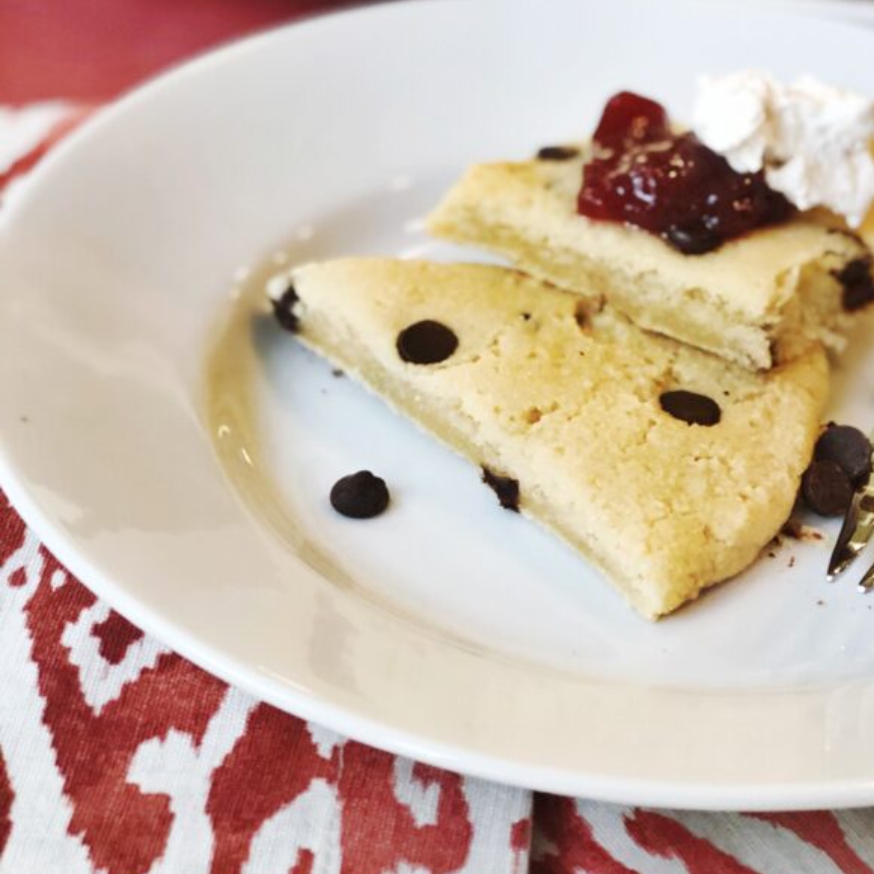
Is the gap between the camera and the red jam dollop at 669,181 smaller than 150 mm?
no
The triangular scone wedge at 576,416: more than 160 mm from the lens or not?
yes
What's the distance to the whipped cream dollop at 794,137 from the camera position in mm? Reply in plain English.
The distance from the camera to the whipped cream dollop at 794,137 is 377 mm.
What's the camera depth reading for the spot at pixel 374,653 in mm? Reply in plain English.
The spot at pixel 374,653 is at a depth of 311 mm.
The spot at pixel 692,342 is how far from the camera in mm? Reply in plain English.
In camera coordinates, the spot at pixel 692,342 has a depth of 377 mm.
